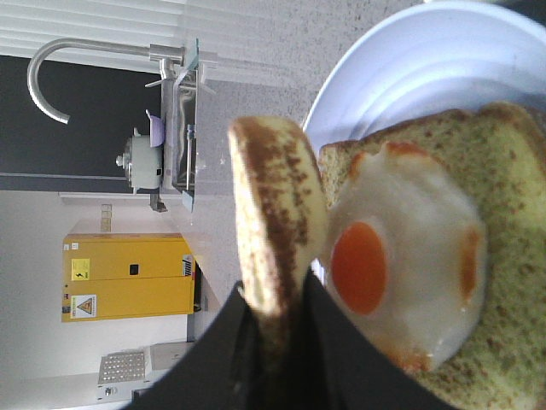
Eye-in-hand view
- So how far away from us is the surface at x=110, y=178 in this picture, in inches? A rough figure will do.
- 79 inches
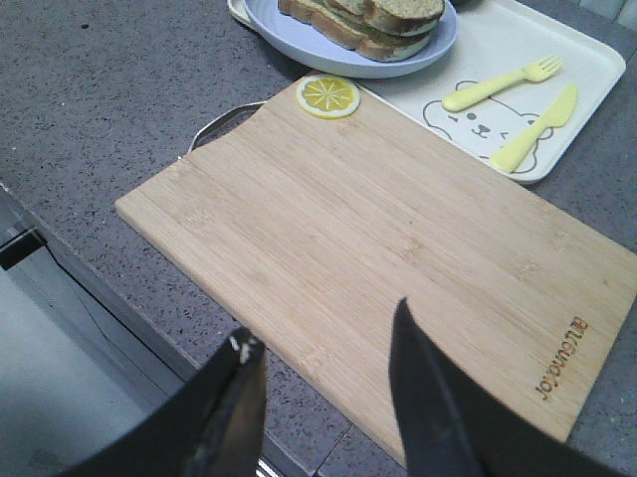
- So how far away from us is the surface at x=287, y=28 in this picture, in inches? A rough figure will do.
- 20 inches
